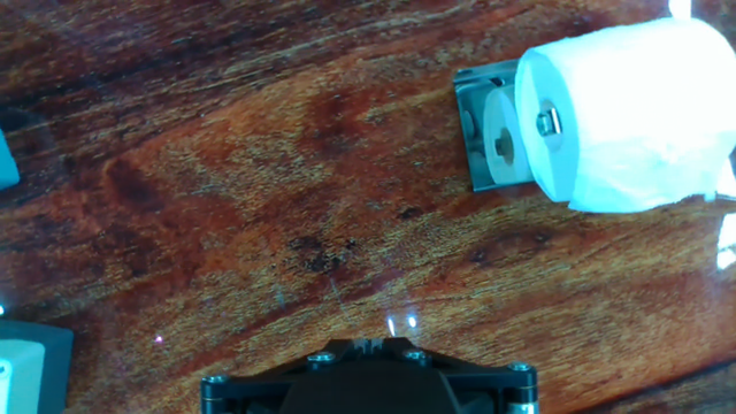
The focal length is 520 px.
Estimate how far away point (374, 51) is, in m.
0.43
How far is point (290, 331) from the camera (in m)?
0.44
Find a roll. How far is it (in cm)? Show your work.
Pixel: (635, 82)
Endpoints: (616, 28), (648, 208)
Size in the image = √((648 − 616)² + (208 − 28)²) = 183 px
Real size ≈ 12.3 cm
Distance from the camera = focal length × real size / size in the image = 520 × 12.3 / 183 = 35.0 cm
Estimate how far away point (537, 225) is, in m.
0.45
